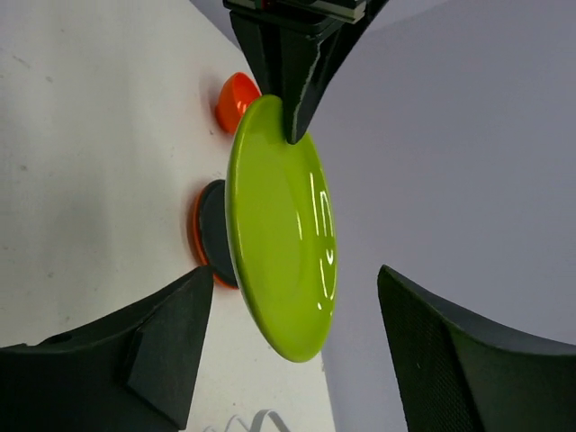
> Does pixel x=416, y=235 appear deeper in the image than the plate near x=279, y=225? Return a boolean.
true
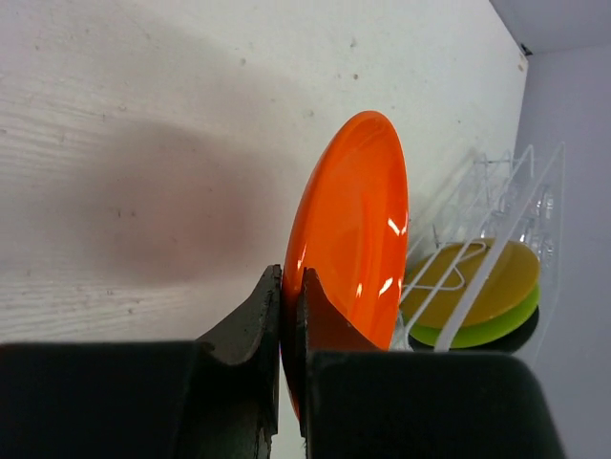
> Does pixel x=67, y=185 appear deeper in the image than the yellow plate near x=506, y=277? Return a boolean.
false
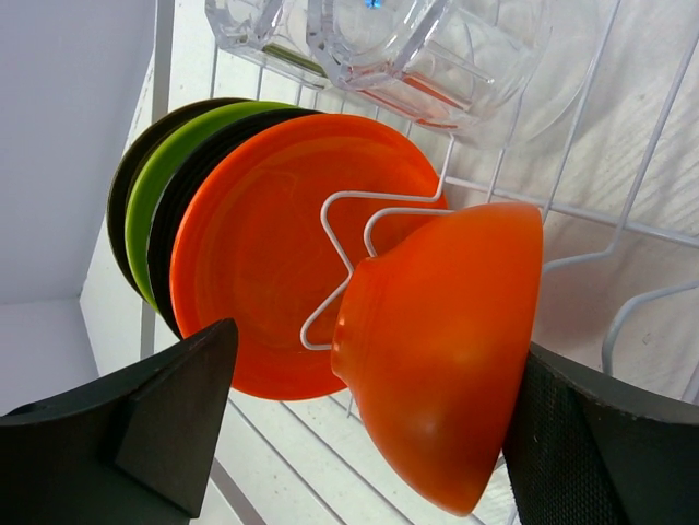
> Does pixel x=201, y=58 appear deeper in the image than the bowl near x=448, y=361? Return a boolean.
true
